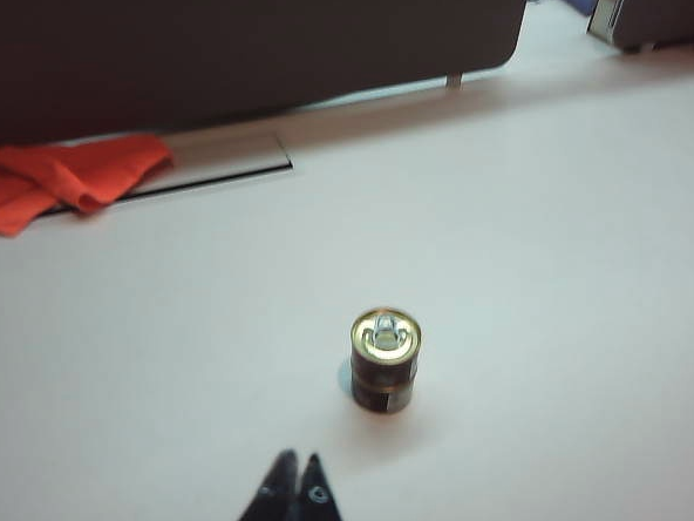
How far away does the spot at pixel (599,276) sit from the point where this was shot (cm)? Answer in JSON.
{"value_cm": 55.5}
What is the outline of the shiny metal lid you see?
Round, like a circle
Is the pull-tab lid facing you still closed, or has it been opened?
The lid looks closed, with its pull tab still in place.
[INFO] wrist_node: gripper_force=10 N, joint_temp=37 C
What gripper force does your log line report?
The log line reports a gripper force of 10 N.
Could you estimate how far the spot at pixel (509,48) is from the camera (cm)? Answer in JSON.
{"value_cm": 84.5}
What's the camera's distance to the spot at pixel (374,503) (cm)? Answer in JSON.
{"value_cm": 38.5}
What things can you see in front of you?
I can see a small dark can with a shiny lid, a red-orange cloth, dark panels and a white surface, with my gripper tips at the bottom edge.
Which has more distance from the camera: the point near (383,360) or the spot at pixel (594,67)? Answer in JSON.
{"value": "spot at pixel (594,67)"}
